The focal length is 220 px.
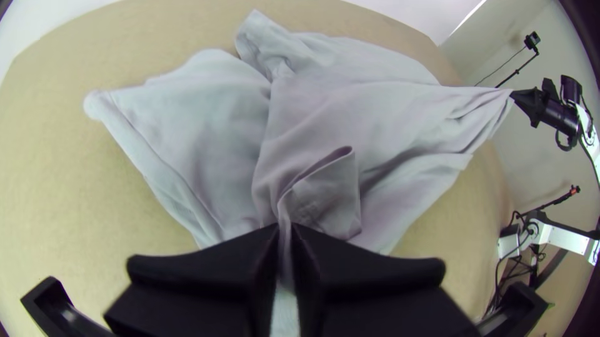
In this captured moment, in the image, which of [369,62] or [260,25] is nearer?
[260,25]

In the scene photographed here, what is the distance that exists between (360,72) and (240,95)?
0.512 feet

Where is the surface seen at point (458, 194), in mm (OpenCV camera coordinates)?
(277, 38, 265)

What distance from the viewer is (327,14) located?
0.321 m

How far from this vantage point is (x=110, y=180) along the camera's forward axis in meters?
0.132

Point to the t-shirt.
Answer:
[350,106]

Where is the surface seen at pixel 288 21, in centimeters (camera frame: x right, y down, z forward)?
(0.3, -22.7, 26.9)

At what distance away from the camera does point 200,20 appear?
0.219 m

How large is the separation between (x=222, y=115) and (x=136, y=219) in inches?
4.26

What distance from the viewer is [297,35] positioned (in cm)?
22.4

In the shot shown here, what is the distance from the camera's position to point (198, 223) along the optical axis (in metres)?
0.139

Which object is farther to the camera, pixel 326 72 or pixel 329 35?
pixel 329 35

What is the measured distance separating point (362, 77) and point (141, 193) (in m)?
0.259

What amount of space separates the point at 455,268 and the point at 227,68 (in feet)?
1.249

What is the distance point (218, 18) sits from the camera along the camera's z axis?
9.02 inches

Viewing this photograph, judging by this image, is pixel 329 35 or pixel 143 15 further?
pixel 329 35

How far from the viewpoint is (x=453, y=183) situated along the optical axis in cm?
26.0

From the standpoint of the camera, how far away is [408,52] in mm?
386
